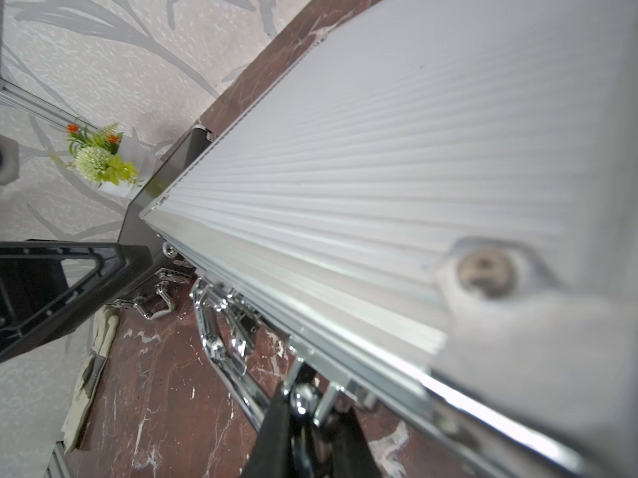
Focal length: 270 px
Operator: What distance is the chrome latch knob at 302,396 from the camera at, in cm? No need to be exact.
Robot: The estimated depth of the chrome latch knob at 302,396 from the camera is 8 centimetres.
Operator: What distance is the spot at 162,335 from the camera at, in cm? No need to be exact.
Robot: The estimated depth of the spot at 162,335 from the camera is 40 centimetres.
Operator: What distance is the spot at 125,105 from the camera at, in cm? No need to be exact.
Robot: The estimated depth of the spot at 125,105 from the camera is 67 centimetres.
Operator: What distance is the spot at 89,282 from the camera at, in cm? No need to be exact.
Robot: The estimated depth of the spot at 89,282 from the camera is 16 centimetres.
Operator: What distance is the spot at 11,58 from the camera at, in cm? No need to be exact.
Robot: The estimated depth of the spot at 11,58 from the camera is 56 centimetres.
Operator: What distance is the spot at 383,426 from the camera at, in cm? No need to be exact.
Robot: The estimated depth of the spot at 383,426 from the camera is 16 centimetres.
